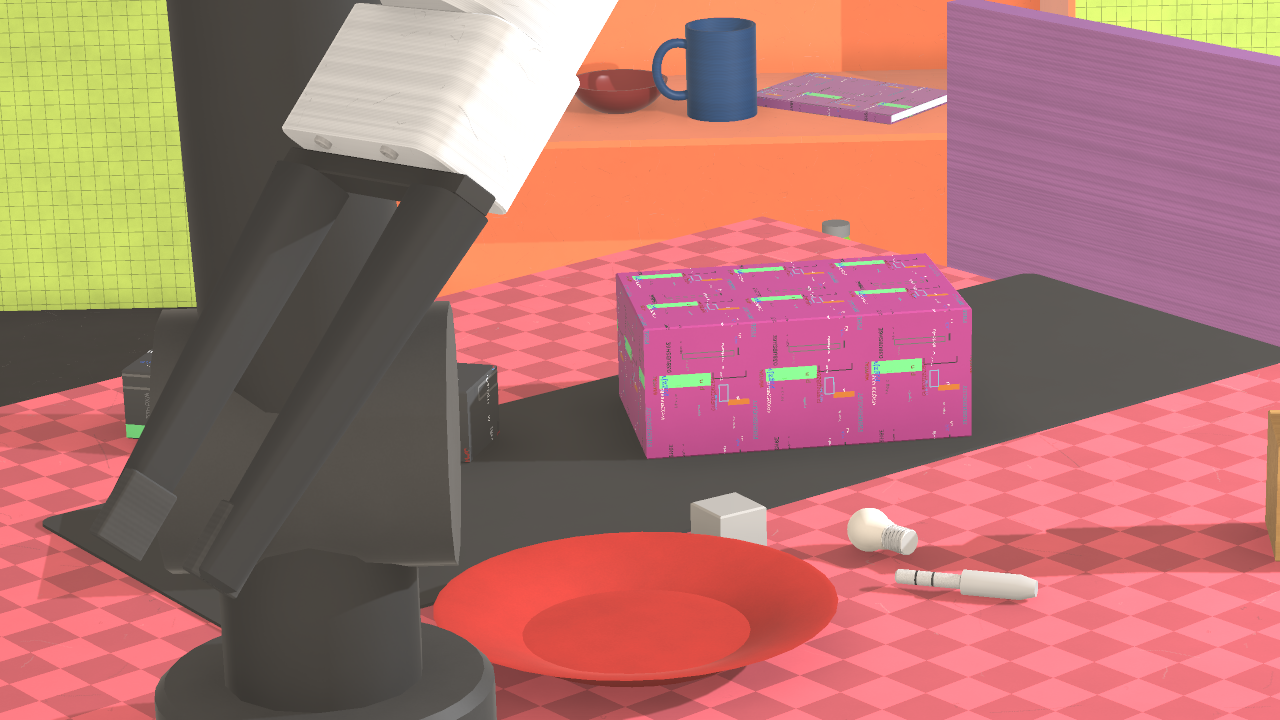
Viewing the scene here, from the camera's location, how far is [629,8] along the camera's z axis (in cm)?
377.1

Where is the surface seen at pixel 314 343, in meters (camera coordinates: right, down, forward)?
(-0.118, -0.006, 1.249)

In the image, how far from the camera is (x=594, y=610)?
1481 millimetres

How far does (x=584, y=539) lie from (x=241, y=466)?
0.294 meters

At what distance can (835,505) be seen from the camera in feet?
5.284

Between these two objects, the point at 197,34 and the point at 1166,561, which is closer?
the point at 197,34

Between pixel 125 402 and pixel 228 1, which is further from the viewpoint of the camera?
pixel 125 402

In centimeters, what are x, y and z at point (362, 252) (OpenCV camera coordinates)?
(-10.0, -3.9, 124.3)

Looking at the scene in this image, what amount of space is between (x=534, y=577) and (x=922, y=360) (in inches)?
10.77

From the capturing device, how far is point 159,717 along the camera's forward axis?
4.333 feet

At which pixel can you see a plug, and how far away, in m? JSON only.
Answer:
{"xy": [974, 583], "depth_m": 1.490}

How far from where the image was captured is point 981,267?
7.274 feet

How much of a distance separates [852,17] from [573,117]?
36.1cm

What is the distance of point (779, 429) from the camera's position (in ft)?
5.512

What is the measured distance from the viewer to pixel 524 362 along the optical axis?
6.027 feet

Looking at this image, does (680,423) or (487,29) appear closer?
(487,29)

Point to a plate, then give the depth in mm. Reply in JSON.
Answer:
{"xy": [637, 607], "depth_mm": 1483}

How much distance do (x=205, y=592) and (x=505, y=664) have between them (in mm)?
190

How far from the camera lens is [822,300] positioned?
5.556ft
